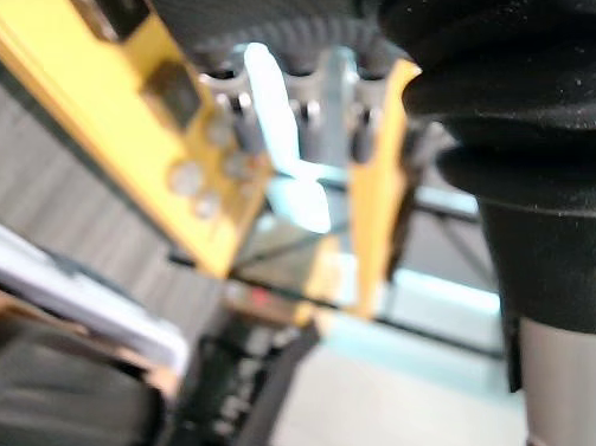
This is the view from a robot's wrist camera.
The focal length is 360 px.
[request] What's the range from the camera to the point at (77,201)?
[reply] It's 94.2cm away.
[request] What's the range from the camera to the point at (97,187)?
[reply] It's 98.6cm away.
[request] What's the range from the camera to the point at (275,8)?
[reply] It's 8.3cm away.
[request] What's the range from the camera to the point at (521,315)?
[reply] It's 8.3cm away.
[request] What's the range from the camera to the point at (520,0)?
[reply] It's 5.0cm away.
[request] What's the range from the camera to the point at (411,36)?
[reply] It's 6.7cm away.
